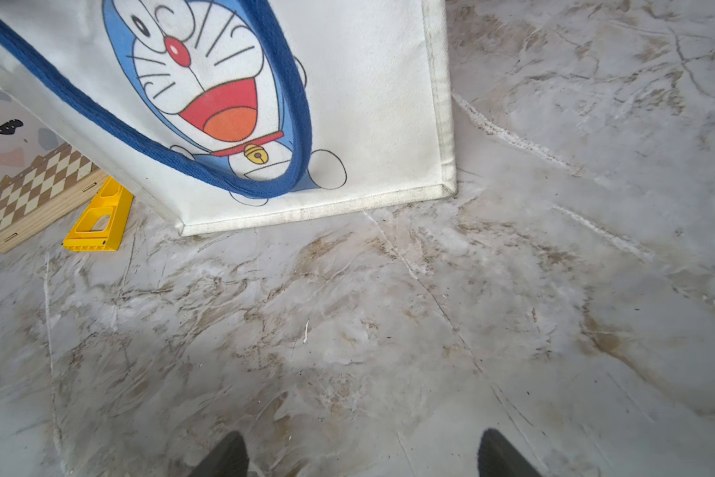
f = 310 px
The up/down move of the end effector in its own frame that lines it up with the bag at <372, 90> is 9 centimetres up.
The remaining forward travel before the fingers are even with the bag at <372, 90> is 17 centimetres.
